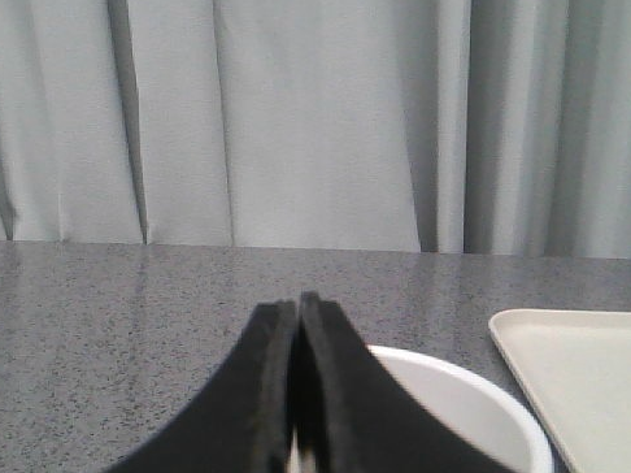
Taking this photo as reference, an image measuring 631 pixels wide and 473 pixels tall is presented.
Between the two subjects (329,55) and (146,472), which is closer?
(146,472)

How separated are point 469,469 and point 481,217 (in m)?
0.629

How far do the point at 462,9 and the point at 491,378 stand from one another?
14.02 inches

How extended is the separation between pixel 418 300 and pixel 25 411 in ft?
0.967

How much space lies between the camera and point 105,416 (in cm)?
34.0

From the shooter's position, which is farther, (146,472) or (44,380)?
(44,380)

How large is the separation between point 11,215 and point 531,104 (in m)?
0.541

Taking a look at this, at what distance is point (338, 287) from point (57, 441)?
0.270 metres

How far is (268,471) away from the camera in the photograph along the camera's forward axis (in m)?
0.069

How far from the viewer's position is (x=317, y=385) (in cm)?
9.2

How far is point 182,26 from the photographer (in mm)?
580

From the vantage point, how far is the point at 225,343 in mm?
429

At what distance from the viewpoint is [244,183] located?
64.8cm

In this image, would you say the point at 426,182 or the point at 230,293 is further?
the point at 426,182

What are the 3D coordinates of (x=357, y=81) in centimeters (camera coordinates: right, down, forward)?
(4.0, -14.8, 60.1)

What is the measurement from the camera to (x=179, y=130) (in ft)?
1.997

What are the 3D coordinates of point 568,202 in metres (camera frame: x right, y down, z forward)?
(0.263, -0.036, 0.675)

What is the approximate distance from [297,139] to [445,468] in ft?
1.890

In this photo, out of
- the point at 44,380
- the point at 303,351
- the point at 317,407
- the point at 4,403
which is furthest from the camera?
the point at 44,380

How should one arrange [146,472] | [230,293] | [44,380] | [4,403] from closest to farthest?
[146,472] → [4,403] → [44,380] → [230,293]

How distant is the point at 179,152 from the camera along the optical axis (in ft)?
2.021

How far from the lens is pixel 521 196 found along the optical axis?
653mm

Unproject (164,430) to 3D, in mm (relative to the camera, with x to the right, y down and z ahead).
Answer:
(-17, 22, 74)
